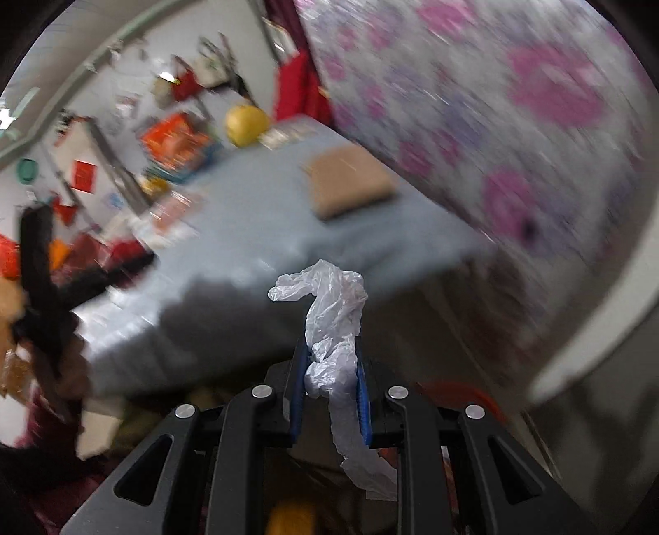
Say the depth of pixel [213, 364]. Give it in inches. Leave out the unit.
10.1
Is it the crumpled white plastic bag near [334, 322] or pixel [462, 94] that's farther from the camera?
pixel [462, 94]
I need to know which is nearer the camera, pixel [374, 238] or pixel [282, 342].
pixel [374, 238]
Tell me the distance from the viewpoint to pixel [197, 96]. Give it in inches. Leave out the unit.
68.5
Taking pixel [225, 350] as the reference, how far behind it is pixel [253, 163] in depth, in inches? Leave out the unit.
9.6
Determine the distance from the crumpled white plastic bag near [334, 322] to pixel [253, 163]. Give it in inches. Leave out the unit.
19.4
